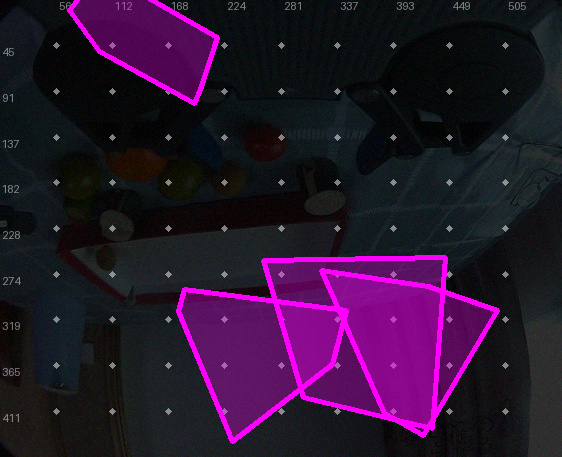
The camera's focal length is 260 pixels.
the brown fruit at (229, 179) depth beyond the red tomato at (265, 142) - 2.5cm
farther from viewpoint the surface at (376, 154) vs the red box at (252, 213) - the red box at (252, 213)
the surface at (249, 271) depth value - 36.8cm
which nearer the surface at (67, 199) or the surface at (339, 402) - the surface at (67, 199)
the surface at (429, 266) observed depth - 47.7cm
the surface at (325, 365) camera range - 117.1cm
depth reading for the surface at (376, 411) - 108.7cm
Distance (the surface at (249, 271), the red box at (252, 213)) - 16.7cm
